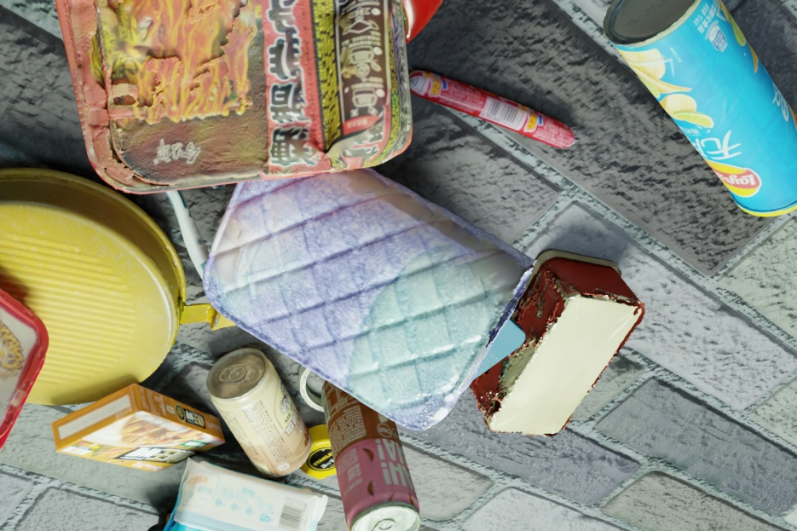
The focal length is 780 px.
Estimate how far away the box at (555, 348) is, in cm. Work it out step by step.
Edge pixels: (603, 260), (512, 433)
Actual size ≈ 17.2 cm
Apparent size = √((603 − 512)² + (433 − 260)²) = 195 px
Depth = focal length × actual size ÷ apparent size = 780 × 17.2 ÷ 195 = 68.8 cm
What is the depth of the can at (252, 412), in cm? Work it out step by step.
Edge pixels: (224, 354), (294, 470)
Actual size ≈ 11.8 cm
Apparent size = √((294 − 224)² + (470 − 354)²) = 135 px
Depth = focal length × actual size ÷ apparent size = 780 × 11.8 ÷ 135 = 68.2 cm
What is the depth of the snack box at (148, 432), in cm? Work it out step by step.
Edge pixels: (71, 413), (222, 444)
Actual size ≈ 12.8 cm
Apparent size = √((222 − 71)² + (444 − 413)²) = 154 px
Depth = focal length × actual size ÷ apparent size = 780 × 12.8 ÷ 154 = 64.8 cm
